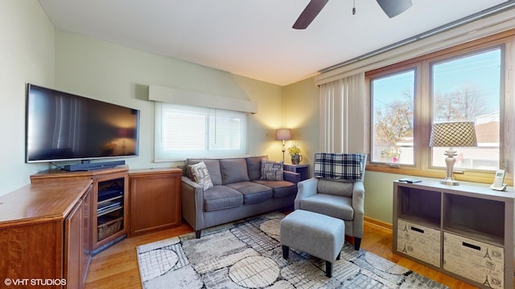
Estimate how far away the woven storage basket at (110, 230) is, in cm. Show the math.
Edges: (97, 233), (123, 220)
Real size ~ 31.9 cm
Apparent size = sqrt((123 - 97)**2 + (233 - 220)**2) = 29 px
Focal length ~ 200 px
Distance from the camera = focal length * real size / apparent size = 200 * 31.9 / 29 = 220.0 cm
